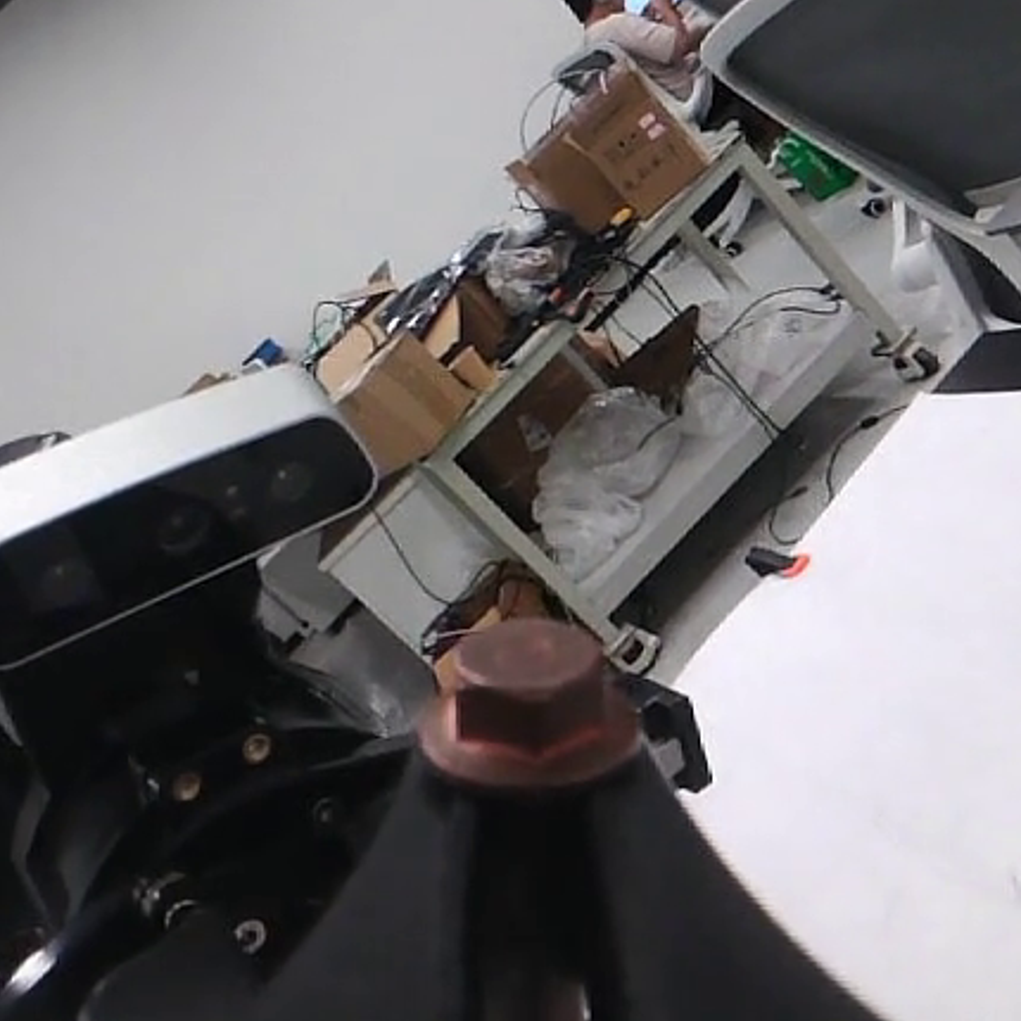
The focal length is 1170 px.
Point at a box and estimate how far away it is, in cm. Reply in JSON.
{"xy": [400, 402], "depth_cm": 229.6}
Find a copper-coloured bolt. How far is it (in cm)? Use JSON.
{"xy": [533, 718], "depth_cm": 9.6}
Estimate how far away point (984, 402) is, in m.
0.756
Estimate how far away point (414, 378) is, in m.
2.317
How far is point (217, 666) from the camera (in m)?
0.237
